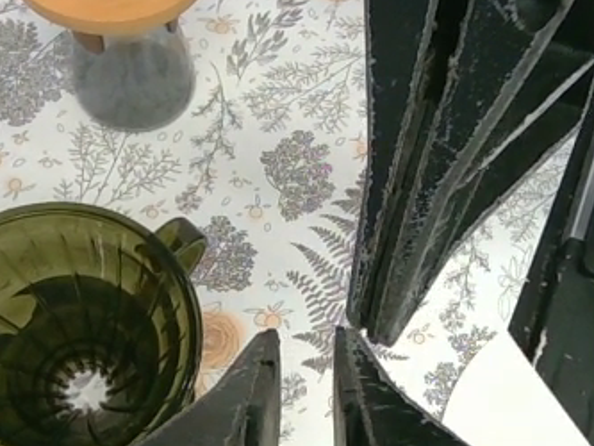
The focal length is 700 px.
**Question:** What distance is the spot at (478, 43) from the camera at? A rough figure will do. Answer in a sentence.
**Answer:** The spot at (478, 43) sits 13 cm from the camera.

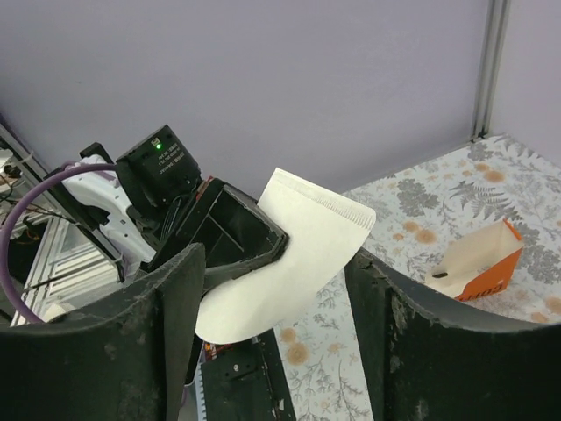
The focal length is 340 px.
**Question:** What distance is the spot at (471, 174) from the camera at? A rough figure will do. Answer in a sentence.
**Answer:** The spot at (471, 174) sits 81 cm from the camera.

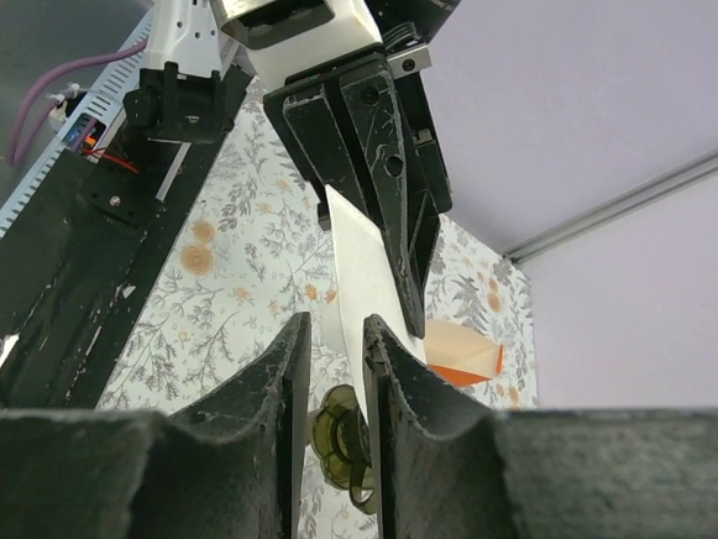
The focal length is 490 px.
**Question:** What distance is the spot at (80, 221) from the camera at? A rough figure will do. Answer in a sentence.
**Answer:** The spot at (80, 221) sits 49 cm from the camera.

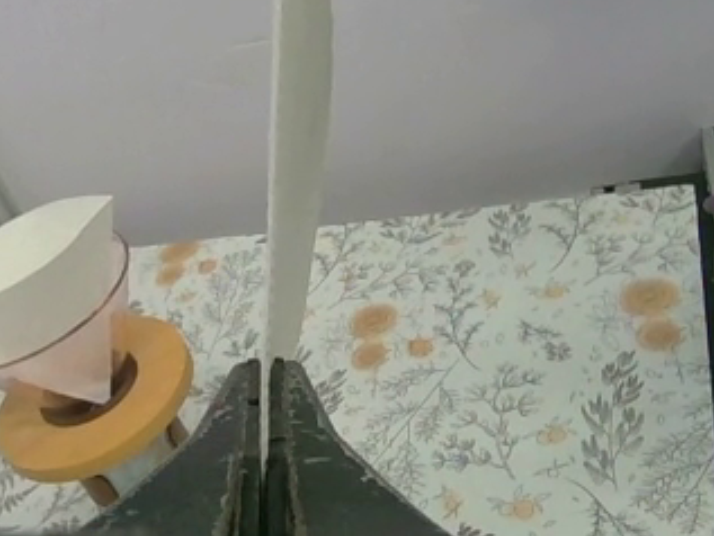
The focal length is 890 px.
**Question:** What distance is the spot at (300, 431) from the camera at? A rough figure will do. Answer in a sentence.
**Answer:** The spot at (300, 431) sits 11 cm from the camera.

